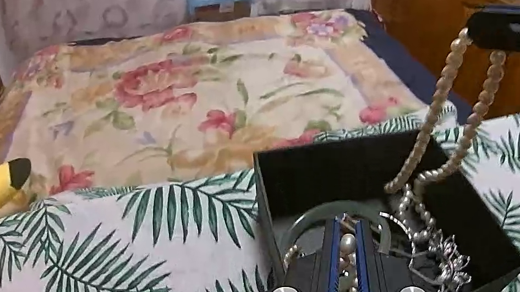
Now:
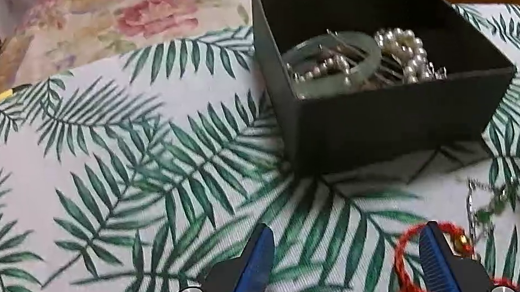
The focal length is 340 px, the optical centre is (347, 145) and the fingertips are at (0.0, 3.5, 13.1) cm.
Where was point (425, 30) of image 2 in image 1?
[436, 189]
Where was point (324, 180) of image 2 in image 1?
out of view
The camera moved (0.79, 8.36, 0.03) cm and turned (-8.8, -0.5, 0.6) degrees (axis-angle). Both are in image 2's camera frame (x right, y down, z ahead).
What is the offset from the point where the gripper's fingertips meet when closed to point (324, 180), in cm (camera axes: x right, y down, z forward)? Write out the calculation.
Same point in image 1: out of view, so can't triangulate
Depth by eye ≈ 17.8 cm
Right of the camera = (x − centre x) × depth ÷ focal length = (324 − 347) × 17.8 ÷ 340 = -1.2 cm
Down from the camera = (y − centre y) × depth ÷ focal length = (180 − 145) × 17.8 ÷ 340 = 1.8 cm
Offset = (right, down, depth) − fingertips = (-1.2, 1.8, 17.8) − (0.0, 3.5, 13.1) = (-1.2, -1.7, 4.7) cm
Would the fingertips close on that exact spot? no
